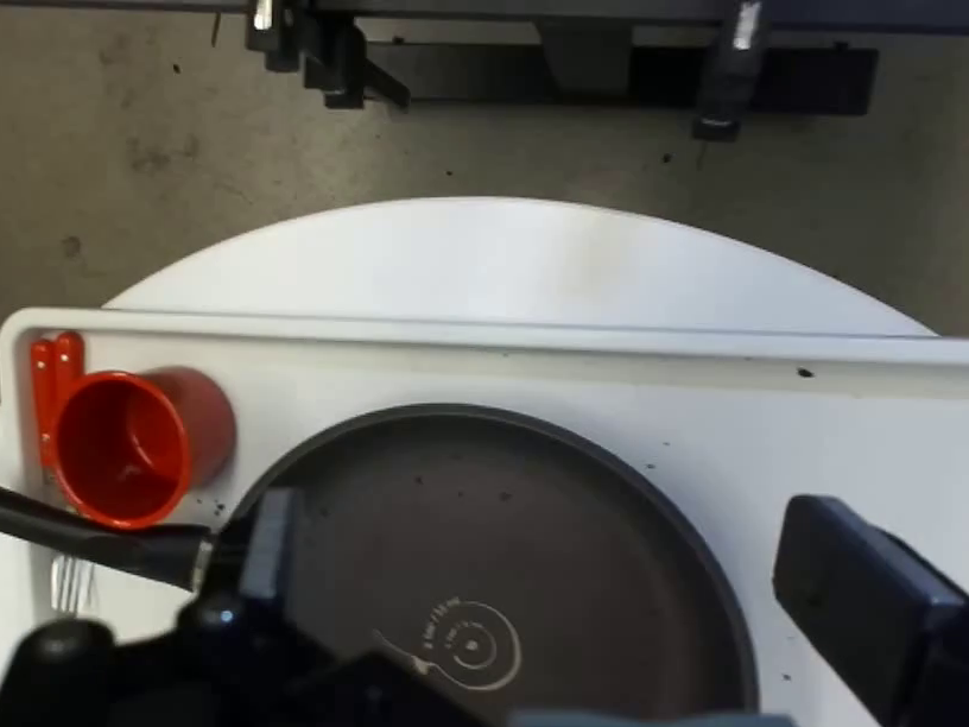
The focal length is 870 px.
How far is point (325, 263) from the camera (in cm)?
53.2
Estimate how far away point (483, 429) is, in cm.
48.2
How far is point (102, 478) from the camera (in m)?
0.539
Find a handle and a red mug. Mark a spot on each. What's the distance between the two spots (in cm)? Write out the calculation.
Handle: pixel (153, 554), depth ≈ 52.6 cm
Red mug: pixel (143, 431), depth ≈ 57.8 cm
Offset across the image ≈ 7.6 cm
Depth offset = 57.8 − 52.6 = 5.2 cm
Distance = √(offset across the image² + depth offset²) = √(7.6² + 5.2²) = 9.2 cm
